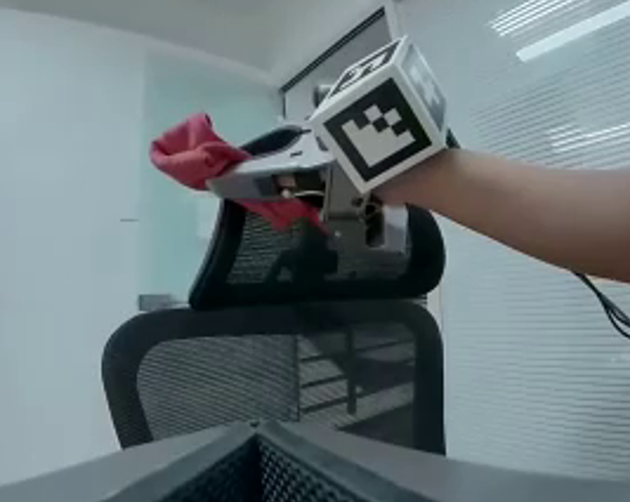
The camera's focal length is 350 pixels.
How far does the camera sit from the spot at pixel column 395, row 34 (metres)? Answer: Depth: 1.493 metres.
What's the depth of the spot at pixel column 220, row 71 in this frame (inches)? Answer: Somewhere near 77.3 inches.
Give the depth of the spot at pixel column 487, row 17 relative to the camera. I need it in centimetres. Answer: 119.3 centimetres, roughly.
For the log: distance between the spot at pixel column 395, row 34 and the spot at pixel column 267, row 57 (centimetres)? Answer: Around 108.8 centimetres.
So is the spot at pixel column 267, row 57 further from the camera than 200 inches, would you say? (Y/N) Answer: N
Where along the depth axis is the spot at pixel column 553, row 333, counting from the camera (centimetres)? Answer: Approximately 107.1 centimetres.
